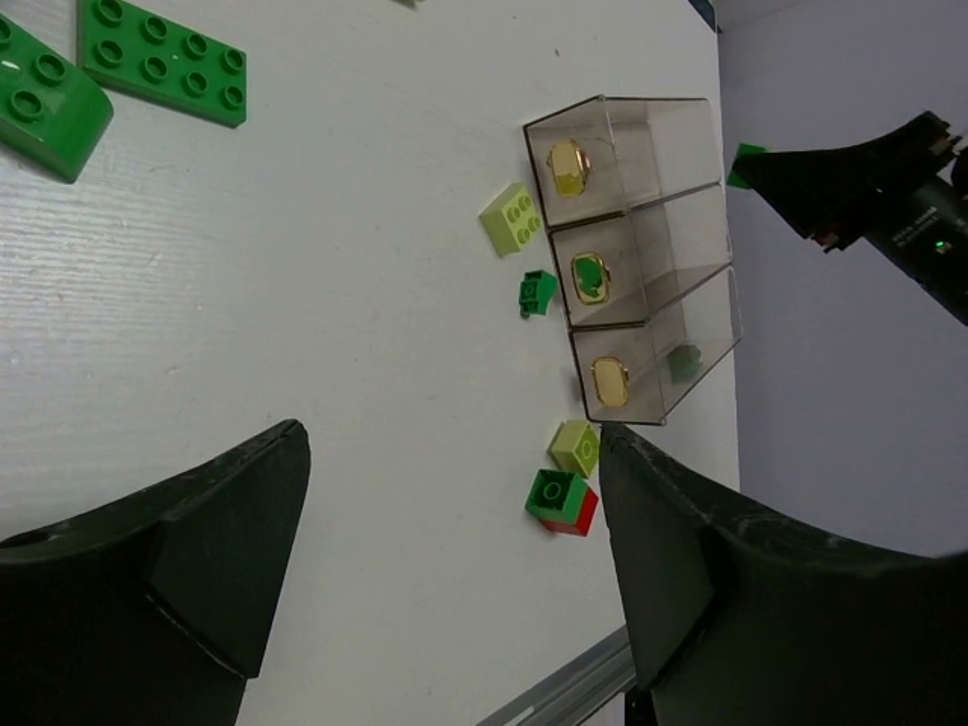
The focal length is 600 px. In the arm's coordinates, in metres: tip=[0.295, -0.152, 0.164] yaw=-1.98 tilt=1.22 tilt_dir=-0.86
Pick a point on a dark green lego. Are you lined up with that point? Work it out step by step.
Dark green lego: at (139, 53)
Spot straight below the gripper: (182, 437)
Gap right in the image: about -0.033 m
Gap up in the image: about 0.150 m
Image right, in the arm's axes = (cos(yaw), sin(yaw)) = (cos(-1.98), sin(-1.98)) = (-0.398, -0.917)
Image up, in the arm's axes = (-sin(yaw), cos(yaw)) = (0.917, -0.398)
Move = gap right * image right + gap up * image up = -0.033 * (-0.398, -0.917) + 0.150 * (0.917, -0.398) = (0.151, -0.029) m
Target = tip + move = (0.295, -0.152) + (0.151, -0.029) = (0.446, -0.181) m
Distance to move = sqrt(0.151^2 + (-0.029)^2) = 0.154 m
Lined up (within 0.02 m)? 0.154 >= 0.02, so no
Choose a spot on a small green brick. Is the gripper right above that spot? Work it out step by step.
Small green brick: at (511, 220)
Spot straight below the gripper: (182, 437)
Gap right in the image: about 0.189 m
Gap up in the image: about 0.142 m
Image right, in the arm's axes = (cos(yaw), sin(yaw)) = (cos(-1.98), sin(-1.98)) = (-0.398, -0.917)
Image up, in the arm's axes = (-sin(yaw), cos(yaw)) = (0.917, -0.398)
Move = gap right * image right + gap up * image up = 0.189 * (-0.398, -0.917) + 0.142 * (0.917, -0.398) = (0.055, -0.230) m
Target = tip + move = (0.295, -0.152) + (0.055, -0.230) = (0.350, -0.382) m
Distance to move = sqrt(0.055^2 + (-0.230)^2) = 0.236 m
Lined up (within 0.02 m)? 0.236 >= 0.02, so no
